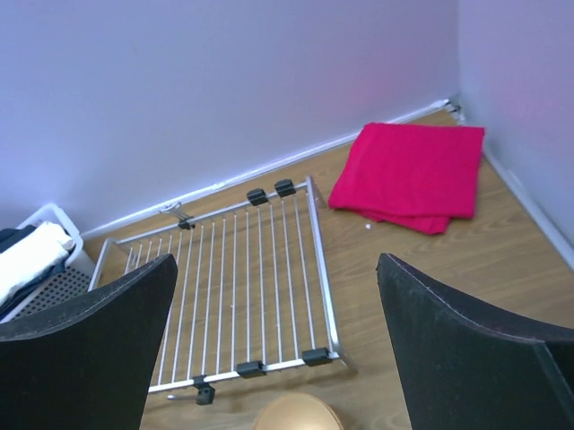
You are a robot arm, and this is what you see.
In which lateral direction, left or right, does the beige bowl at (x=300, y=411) sit relative to the gripper? Right
If we only count the gripper's forward direction, how far is the beige bowl from the fingertips in inches? 0.4 inches
